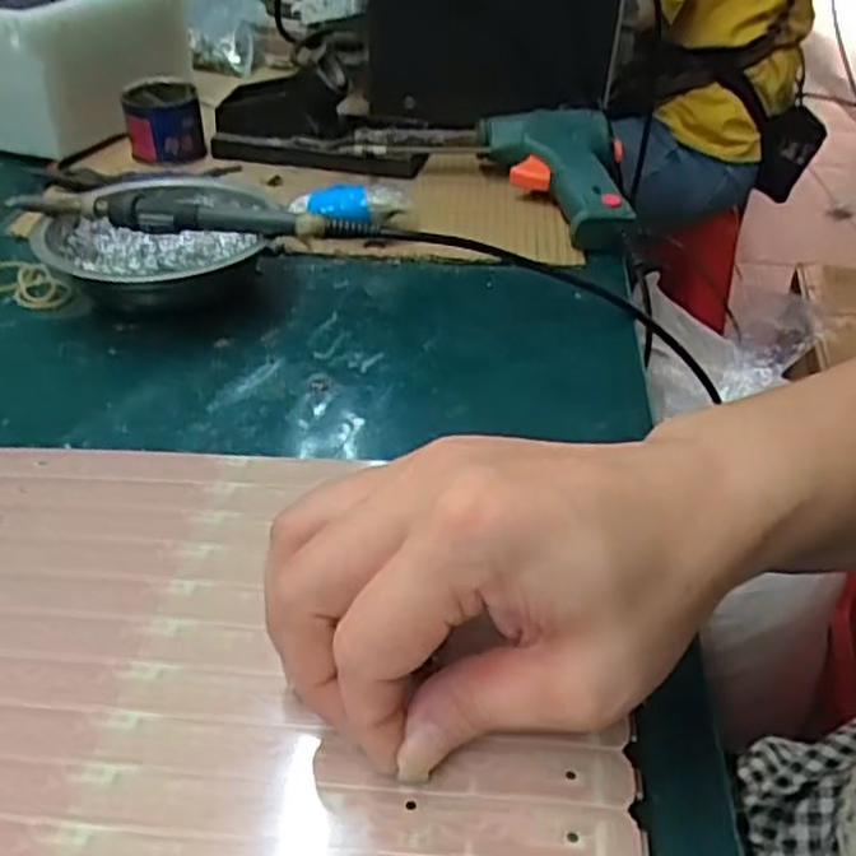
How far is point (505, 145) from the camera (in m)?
0.541
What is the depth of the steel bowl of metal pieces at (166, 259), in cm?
46.1
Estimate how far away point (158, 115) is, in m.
0.564
